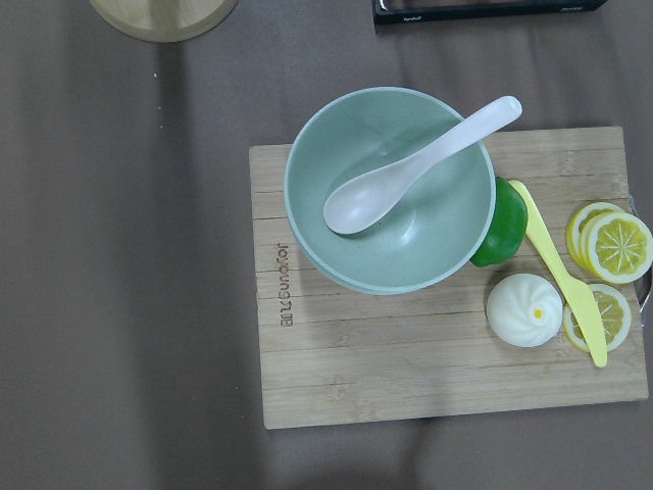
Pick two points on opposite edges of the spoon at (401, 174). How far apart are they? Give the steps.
Real size ≈ 14.9 cm
Edge pixels: (326, 224), (516, 98)
Size in pixels = √((516 − 326)² + (224 − 98)²) = 228 px
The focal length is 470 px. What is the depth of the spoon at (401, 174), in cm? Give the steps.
Distance from the camera = focal length × real size / size in pixels = 470 × 14.9 / 228 = 30.7 cm
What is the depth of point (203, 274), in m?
0.41
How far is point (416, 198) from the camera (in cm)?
34.7
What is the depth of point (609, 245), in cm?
39.4
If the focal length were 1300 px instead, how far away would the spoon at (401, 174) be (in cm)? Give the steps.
Distance from the camera = focal length × real size / size in pixels = 1300 × 14.9 / 228 = 85.0 cm
